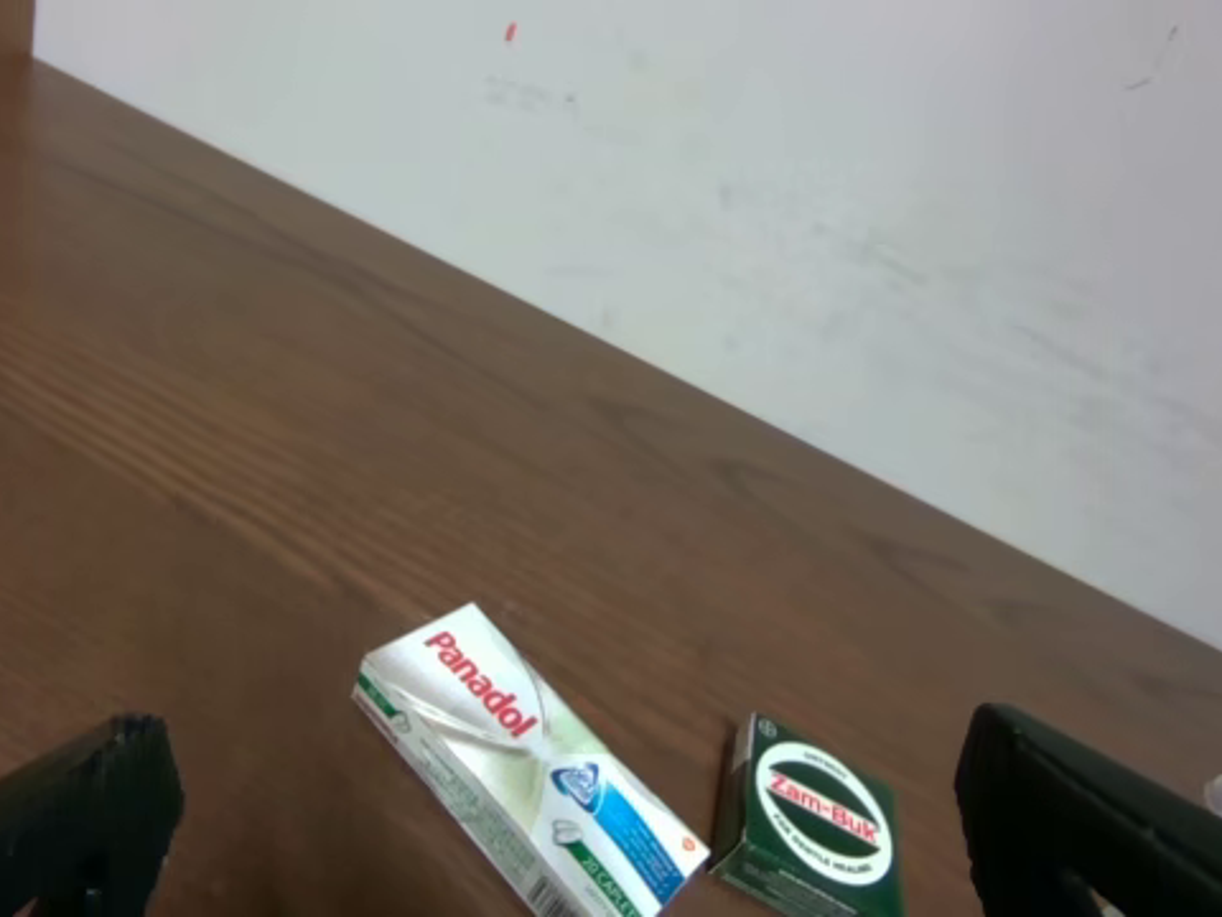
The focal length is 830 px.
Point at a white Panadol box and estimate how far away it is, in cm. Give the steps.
Location: (589, 849)
Edges: (467, 826), (580, 719)
Size in the image = √((580 - 467)² + (826 - 719)²) = 156 px
Actual size ≈ 4.9 cm
Distance from the camera = focal length · actual size / size in the image = 830 · 4.9 / 156 = 26.1 cm
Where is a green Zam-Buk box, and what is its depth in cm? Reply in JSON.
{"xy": [805, 836], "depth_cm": 28.6}
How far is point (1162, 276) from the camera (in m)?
0.49
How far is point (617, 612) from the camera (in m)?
0.38
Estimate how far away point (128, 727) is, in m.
0.09
